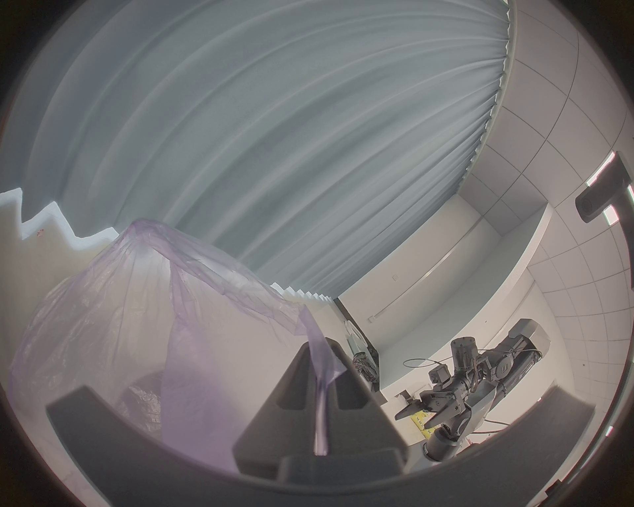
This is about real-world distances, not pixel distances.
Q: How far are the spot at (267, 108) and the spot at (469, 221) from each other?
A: 2.961 meters.
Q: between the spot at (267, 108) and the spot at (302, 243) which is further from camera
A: The spot at (302, 243).
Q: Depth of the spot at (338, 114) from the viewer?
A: 0.442 meters.
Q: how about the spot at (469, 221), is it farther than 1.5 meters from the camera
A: Yes.
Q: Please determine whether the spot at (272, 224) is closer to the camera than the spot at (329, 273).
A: Yes.
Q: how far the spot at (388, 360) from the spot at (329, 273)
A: 1.287 meters.
